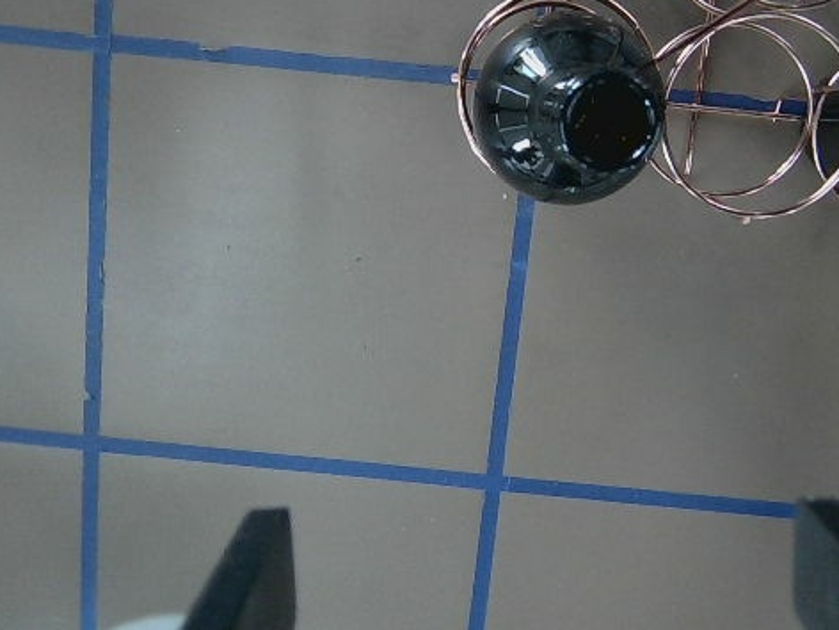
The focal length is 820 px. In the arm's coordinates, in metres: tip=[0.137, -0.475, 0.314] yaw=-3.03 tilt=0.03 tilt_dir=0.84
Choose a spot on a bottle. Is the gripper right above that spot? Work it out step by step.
Bottle: pixel (569, 91)
Spot straight below the gripper: (512, 255)
Offset right in the picture ~ 0.011 m
Offset up in the picture ~ 0.084 m
Picture right, in the arm's axes = (cos(yaw), sin(yaw)) = (cos(-3.03), sin(-3.03)) = (-0.994, -0.111)
Picture up, in the arm's axes = (-sin(yaw), cos(yaw)) = (0.111, -0.994)
Move = offset right * picture right + offset up * picture up = 0.011 * (-0.994, -0.111) + 0.084 * (0.111, -0.994) = (-0.002, -0.085) m
New position = tip + move = (0.137, -0.475) + (-0.002, -0.085) = (0.135, -0.560) m
Length of the move = sqrt((-0.002)**2 + (-0.085)**2) = 0.085 m
Lined up (within 0.02 m)? 0.085 >= 0.02, so no
